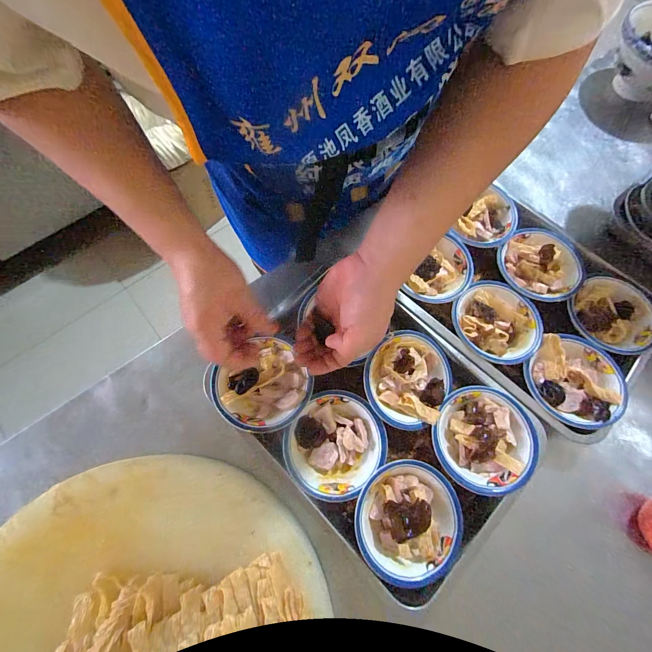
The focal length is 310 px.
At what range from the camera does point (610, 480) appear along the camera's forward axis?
42.9cm

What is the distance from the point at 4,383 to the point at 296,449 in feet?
4.534

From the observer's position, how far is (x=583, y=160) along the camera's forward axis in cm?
60.6

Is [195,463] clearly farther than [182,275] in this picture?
Yes

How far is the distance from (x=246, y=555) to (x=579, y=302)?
22.30 inches

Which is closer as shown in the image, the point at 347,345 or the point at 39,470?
the point at 347,345

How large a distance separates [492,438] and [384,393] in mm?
146

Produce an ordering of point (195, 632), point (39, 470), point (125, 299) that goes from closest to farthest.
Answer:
point (195, 632) < point (39, 470) < point (125, 299)

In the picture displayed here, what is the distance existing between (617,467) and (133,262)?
1691 millimetres

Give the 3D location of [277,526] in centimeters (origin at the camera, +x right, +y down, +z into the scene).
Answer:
(-5.4, 22.3, 35.0)

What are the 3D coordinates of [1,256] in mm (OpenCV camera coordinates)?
(-1118, -239, 1081)

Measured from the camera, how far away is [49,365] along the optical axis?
1.243 meters

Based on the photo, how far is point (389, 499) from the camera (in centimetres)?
37.4

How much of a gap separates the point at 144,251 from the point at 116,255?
112 mm

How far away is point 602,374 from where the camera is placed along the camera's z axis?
1.430 ft

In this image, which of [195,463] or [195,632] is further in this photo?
[195,463]

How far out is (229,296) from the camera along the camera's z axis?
323mm

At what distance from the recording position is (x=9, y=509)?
0.393 metres

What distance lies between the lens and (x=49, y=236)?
4.014ft

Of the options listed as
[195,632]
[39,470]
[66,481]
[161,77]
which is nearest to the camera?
[161,77]

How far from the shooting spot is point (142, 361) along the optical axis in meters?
0.475

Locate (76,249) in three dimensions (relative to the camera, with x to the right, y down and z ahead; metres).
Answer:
(-1.038, -0.319, 1.308)

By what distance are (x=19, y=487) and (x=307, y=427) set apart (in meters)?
0.375
